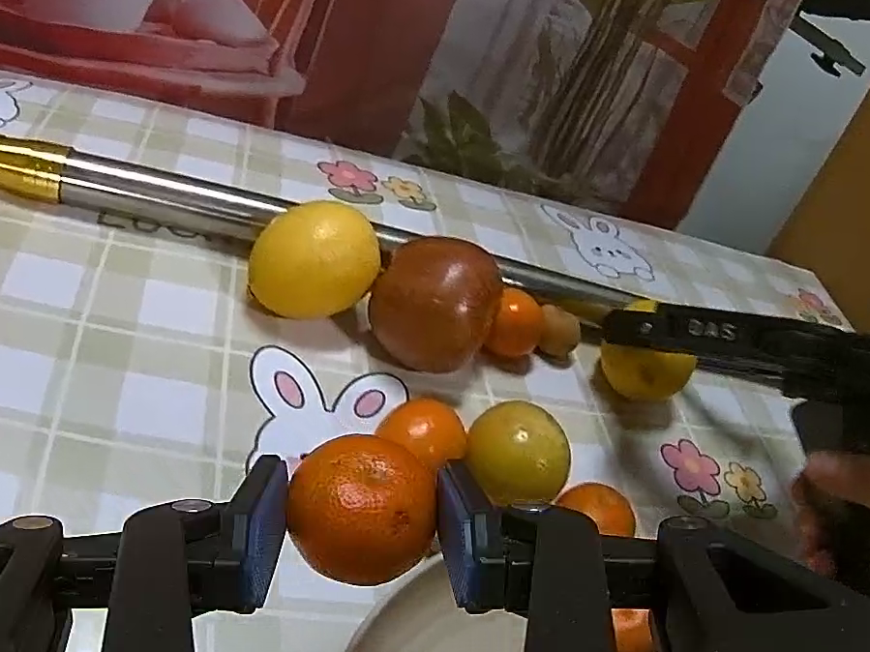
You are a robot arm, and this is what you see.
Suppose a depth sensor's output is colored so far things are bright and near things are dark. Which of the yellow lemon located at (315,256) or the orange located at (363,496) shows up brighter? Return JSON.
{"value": "the yellow lemon"}

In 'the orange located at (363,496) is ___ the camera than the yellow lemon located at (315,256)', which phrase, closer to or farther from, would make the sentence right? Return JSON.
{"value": "closer to"}

